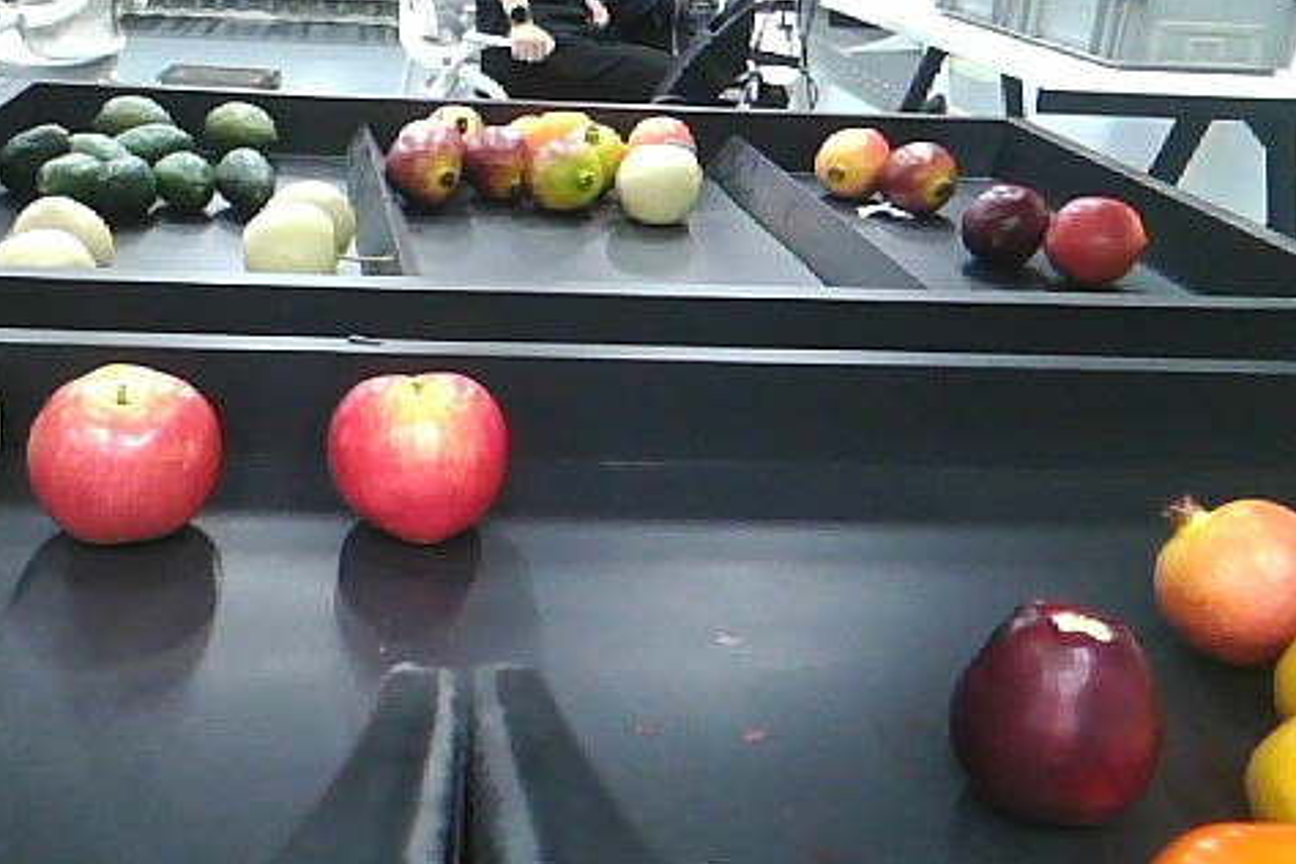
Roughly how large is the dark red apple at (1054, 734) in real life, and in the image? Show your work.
Real size ≈ 8.6 cm
Edges: (1037, 821), (1080, 604)
Size in the image = √((1080 - 1037)² + (821 - 604)²) = 221 px
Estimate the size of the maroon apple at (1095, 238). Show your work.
Real size ≈ 8.0 cm
Edges: (1062, 205), (1128, 271)
Size in the image = √((1128 - 1062)² + (271 - 205)²) = 93 px
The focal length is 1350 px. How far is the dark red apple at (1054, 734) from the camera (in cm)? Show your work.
Depth = focal length × real size / size in the image = 1350 × 8.6 / 221 = 52.5 cm
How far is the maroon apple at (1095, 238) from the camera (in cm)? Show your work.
Depth = focal length × real size / size in the image = 1350 × 8.0 / 93 = 116.1 cm
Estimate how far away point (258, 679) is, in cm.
61.9
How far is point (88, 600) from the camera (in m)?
0.676
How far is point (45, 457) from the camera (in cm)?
69.3
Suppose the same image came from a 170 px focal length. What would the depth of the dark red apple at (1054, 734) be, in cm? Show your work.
Depth = focal length × real size / size in the image = 170 × 8.6 / 221 = 6.6 cm
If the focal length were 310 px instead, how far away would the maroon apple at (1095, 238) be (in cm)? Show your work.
Depth = focal length × real size / size in the image = 310 × 8.0 / 93 = 26.7 cm
